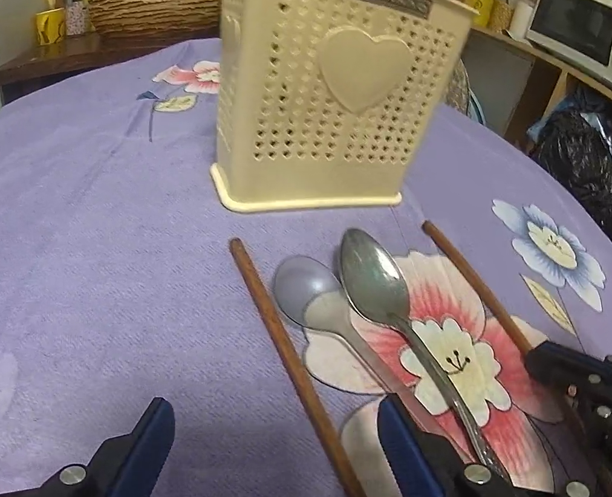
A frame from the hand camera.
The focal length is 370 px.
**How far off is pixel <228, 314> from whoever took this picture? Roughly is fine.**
165 mm

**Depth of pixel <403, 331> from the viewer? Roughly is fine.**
176 mm

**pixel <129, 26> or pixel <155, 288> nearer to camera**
Pixel <155, 288>

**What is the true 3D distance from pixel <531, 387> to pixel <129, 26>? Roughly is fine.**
892 mm

